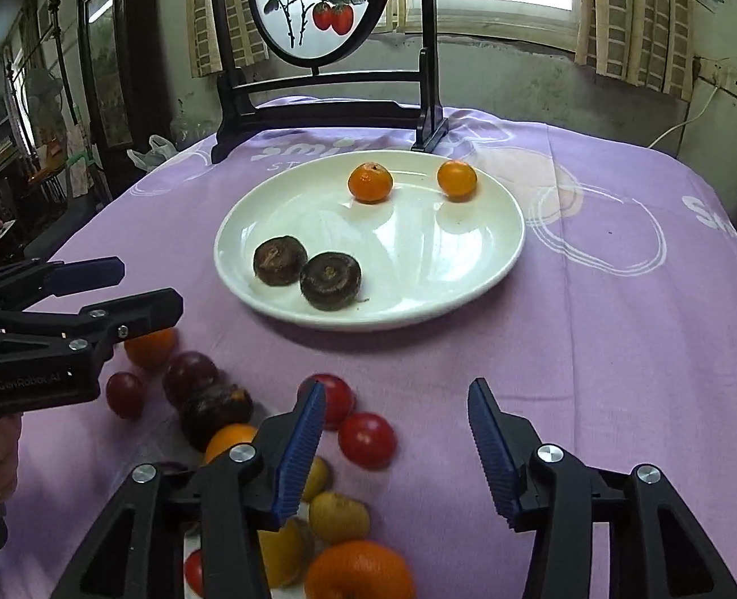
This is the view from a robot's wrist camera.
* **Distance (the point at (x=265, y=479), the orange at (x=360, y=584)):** 6.9 centimetres
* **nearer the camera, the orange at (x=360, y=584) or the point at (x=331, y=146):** the orange at (x=360, y=584)
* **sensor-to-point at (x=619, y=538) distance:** 5.2 centimetres
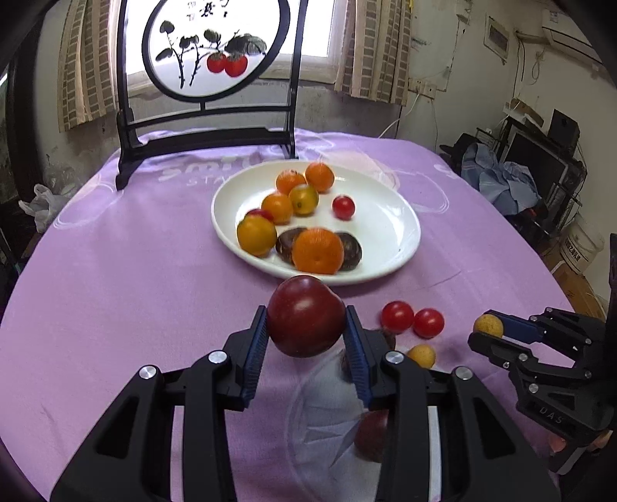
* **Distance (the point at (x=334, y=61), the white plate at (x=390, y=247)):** 99.0 centimetres
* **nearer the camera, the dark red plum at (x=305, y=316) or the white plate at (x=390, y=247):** the dark red plum
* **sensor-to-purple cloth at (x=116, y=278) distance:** 19.8 centimetres
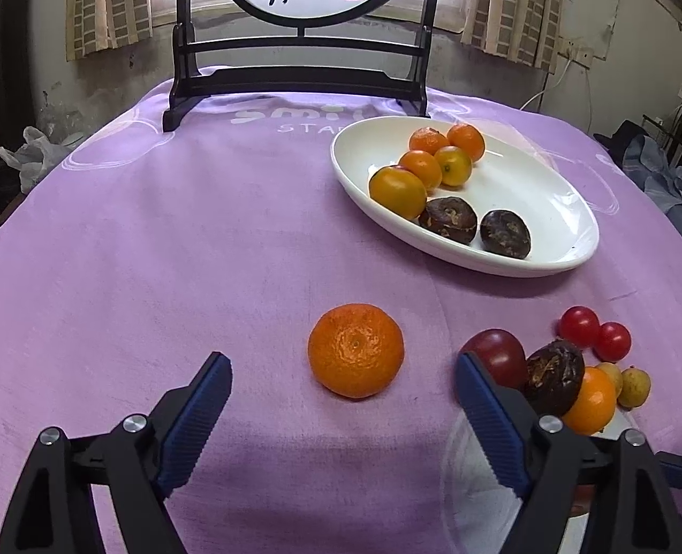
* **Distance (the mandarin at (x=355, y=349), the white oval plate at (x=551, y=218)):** 25.6 centimetres
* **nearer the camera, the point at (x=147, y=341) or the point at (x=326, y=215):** the point at (x=147, y=341)
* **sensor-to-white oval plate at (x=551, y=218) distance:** 27.3 centimetres
